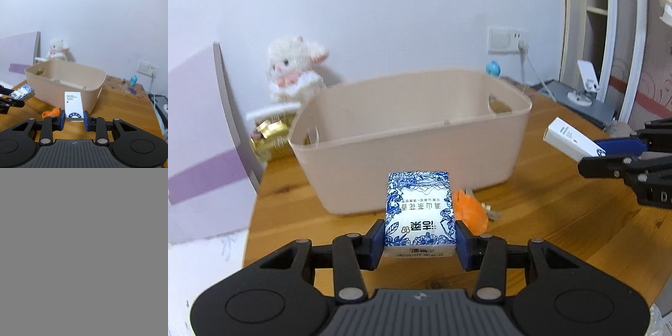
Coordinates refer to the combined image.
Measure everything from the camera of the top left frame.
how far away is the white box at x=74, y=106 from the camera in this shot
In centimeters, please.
around 14.9 centimeters

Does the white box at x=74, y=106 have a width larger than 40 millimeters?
no

